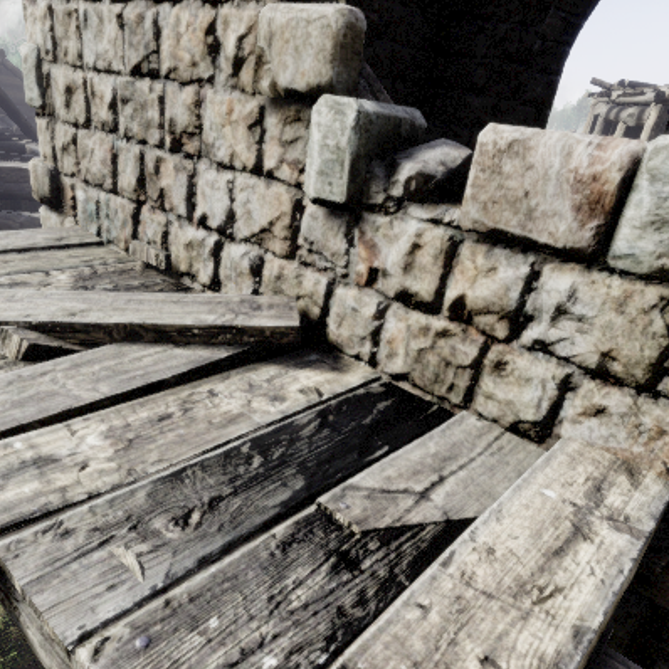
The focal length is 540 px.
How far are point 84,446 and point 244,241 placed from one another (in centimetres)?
188

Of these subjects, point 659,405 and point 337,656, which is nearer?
point 337,656

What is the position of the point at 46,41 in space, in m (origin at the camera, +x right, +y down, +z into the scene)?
(-2.31, -2.29, 4.65)

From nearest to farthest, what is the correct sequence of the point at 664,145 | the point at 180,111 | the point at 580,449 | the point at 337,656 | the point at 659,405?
1. the point at 337,656
2. the point at 664,145
3. the point at 659,405
4. the point at 580,449
5. the point at 180,111

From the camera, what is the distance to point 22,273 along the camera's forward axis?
12.5 ft

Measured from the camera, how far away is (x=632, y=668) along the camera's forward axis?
57.5 inches

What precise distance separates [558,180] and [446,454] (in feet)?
3.87

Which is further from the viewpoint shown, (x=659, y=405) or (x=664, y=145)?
(x=659, y=405)

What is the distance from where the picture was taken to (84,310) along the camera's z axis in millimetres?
2893

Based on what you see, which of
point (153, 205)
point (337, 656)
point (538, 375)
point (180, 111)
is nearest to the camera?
point (337, 656)

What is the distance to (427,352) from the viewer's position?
279 cm

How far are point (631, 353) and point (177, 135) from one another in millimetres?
3074

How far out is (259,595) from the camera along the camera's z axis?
1.48 m

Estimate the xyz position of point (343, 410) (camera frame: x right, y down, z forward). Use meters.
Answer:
(0.04, 0.38, 2.60)

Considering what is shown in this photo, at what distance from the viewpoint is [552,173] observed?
2.24 m

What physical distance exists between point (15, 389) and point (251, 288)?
1.64 m

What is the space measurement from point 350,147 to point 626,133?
2026 cm

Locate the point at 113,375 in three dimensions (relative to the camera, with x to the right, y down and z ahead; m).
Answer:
(-1.02, 0.20, 2.47)

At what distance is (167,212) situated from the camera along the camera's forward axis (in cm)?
404

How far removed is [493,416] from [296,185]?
1.67m

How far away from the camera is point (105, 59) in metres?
4.16

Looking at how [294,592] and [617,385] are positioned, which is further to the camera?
[617,385]

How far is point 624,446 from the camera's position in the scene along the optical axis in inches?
88.0
